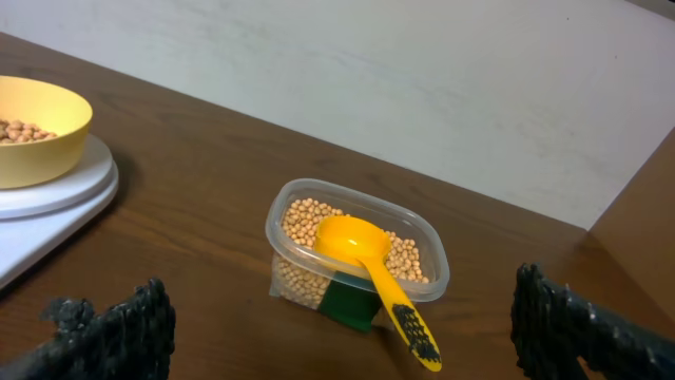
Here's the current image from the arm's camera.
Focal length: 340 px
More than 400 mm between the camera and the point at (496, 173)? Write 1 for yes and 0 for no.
1
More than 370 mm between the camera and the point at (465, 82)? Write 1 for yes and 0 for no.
1
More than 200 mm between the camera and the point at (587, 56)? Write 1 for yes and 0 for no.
1
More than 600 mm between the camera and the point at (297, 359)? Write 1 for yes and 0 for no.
0
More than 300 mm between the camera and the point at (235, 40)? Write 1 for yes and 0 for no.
1
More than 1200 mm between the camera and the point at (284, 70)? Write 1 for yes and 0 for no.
0
